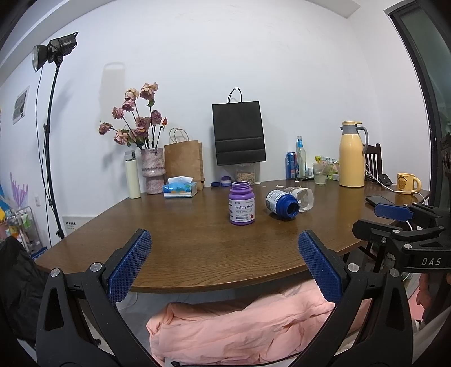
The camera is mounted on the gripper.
Prompt: If a marble started at the flower vase and rolled straight toward the right edge of the photo, would it cross the photo's centre line?
Response: yes

Prompt: Would the flower vase take up less of the picture if it were relocated to the purple bottle at pixel 241,198's position?
Response: no

Prompt: To widen the gap between the purple bottle at pixel 241,198 and the flower vase, which way in the picture should the purple bottle at pixel 241,198 be slid, left or right?
Response: right

